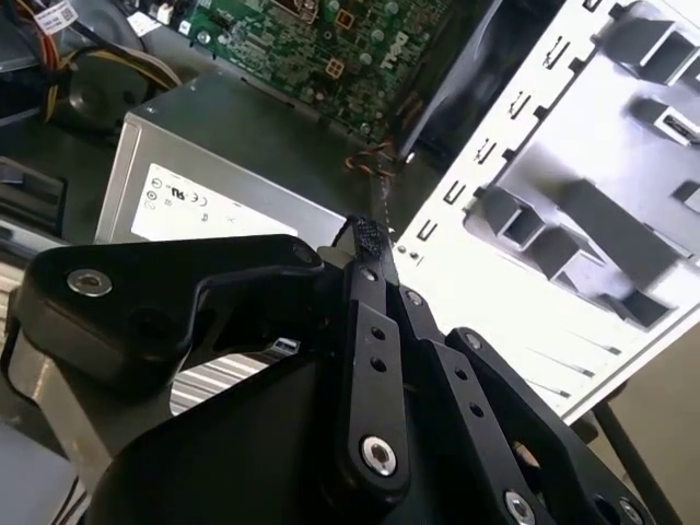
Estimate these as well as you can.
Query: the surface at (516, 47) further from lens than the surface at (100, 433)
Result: Yes
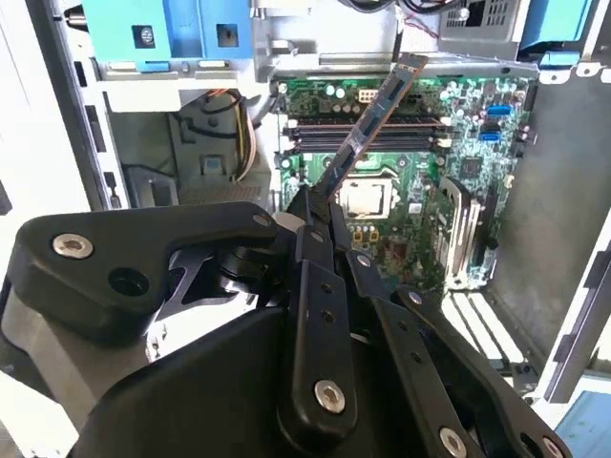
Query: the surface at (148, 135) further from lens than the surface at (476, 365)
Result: Yes
